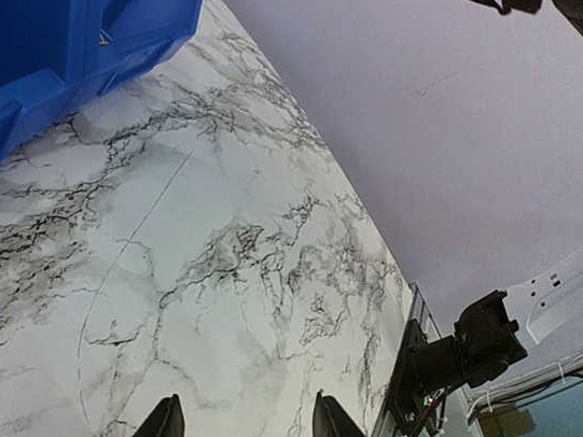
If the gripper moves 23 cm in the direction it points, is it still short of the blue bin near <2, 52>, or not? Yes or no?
no
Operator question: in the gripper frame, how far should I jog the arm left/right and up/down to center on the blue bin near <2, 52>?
11.6 cm to the left and 10.7 cm up
